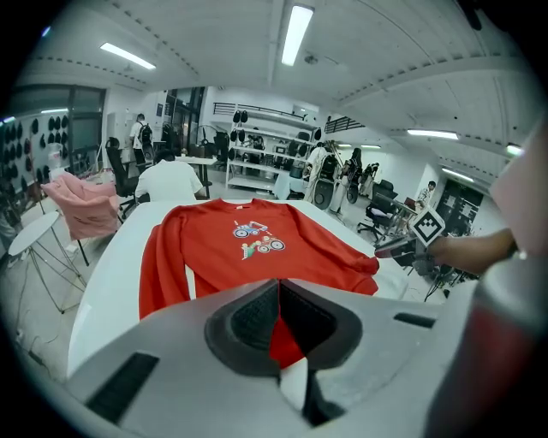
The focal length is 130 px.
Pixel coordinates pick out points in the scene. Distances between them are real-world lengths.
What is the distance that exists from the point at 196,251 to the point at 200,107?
9266 millimetres

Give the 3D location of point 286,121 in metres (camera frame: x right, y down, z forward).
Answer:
(0.230, -2.200, 2.596)

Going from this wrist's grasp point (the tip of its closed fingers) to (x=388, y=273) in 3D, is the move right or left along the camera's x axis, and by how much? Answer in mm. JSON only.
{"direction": "right", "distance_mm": 326}

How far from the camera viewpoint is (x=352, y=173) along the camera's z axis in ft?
9.185

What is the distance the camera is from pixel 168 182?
801 millimetres

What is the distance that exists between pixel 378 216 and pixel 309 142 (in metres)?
2.133

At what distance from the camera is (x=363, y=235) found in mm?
2223

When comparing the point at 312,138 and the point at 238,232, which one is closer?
the point at 238,232

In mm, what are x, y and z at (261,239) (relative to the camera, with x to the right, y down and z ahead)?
(-40, 63, 343)

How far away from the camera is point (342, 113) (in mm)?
2773

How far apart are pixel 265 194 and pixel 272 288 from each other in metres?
3.108

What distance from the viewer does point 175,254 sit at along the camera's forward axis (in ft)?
0.676

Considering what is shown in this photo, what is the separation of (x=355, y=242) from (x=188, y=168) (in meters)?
1.287

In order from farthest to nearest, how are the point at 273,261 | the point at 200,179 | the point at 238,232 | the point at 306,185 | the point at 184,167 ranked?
the point at 306,185 > the point at 200,179 > the point at 184,167 > the point at 238,232 > the point at 273,261

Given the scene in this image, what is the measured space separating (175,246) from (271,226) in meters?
0.270

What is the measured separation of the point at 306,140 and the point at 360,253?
3189 mm

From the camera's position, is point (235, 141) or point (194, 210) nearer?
point (194, 210)

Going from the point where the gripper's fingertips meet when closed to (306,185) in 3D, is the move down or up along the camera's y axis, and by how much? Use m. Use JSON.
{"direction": "up", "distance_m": 0.608}

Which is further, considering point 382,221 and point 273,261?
point 382,221

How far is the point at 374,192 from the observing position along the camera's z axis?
223.7 cm

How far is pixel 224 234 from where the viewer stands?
0.321m

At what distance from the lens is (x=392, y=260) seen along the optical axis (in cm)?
35.5

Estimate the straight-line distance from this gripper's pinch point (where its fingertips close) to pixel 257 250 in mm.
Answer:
199

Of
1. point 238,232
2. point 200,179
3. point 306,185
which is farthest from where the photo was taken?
point 306,185

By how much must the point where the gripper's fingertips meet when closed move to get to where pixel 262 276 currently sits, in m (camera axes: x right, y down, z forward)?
(-0.035, 0.064, 0.124)

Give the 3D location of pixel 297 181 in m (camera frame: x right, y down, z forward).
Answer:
(0.365, -0.593, 2.185)

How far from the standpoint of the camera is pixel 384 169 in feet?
14.364
